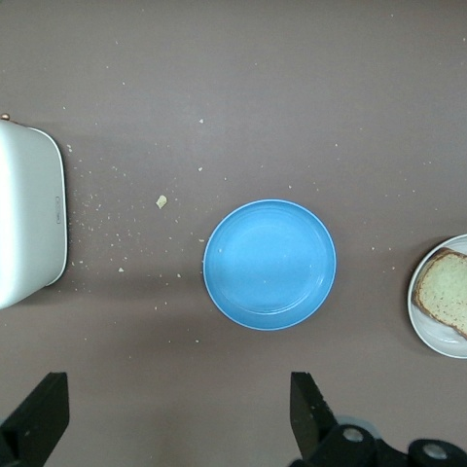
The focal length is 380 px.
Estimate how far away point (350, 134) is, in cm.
56.2
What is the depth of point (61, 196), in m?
0.54
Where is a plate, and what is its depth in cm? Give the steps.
Position in the image: (269, 258)
Opposite edges: (203, 265), (335, 265)
Apparent size = 335 − 203 = 132 px
True size ≈ 19.8 cm
Distance from the camera = focal length × true size / apparent size = 380 × 19.8 / 132 = 57.0 cm
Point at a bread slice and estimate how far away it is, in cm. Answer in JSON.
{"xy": [457, 291], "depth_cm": 57.6}
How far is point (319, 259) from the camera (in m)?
0.57
